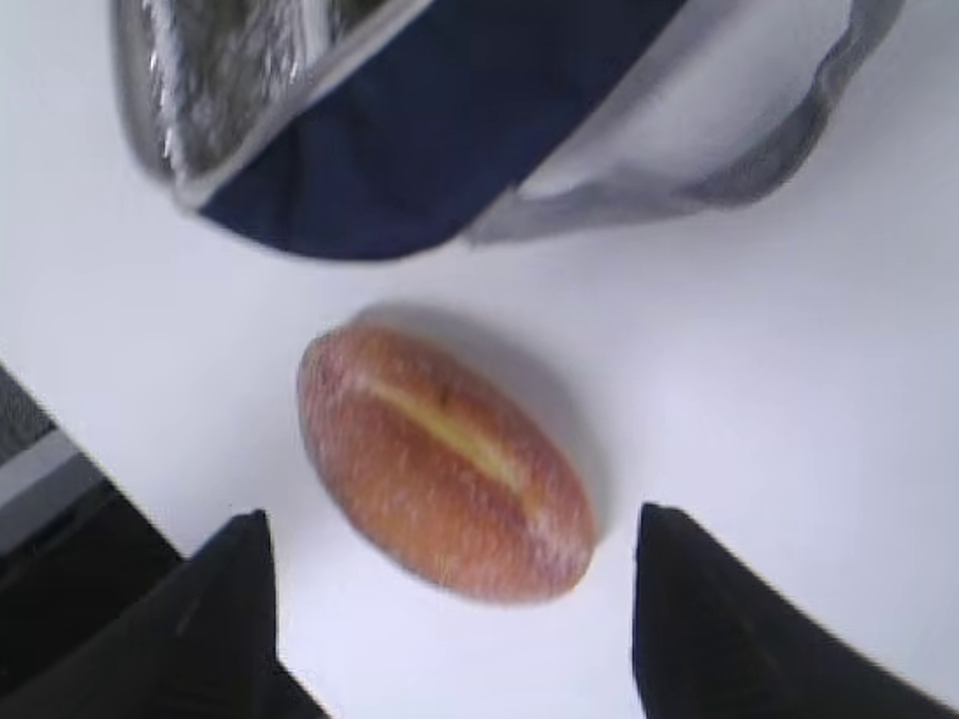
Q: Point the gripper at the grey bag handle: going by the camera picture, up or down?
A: Up
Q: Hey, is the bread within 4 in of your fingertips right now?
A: No
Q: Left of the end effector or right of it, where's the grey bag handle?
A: Right
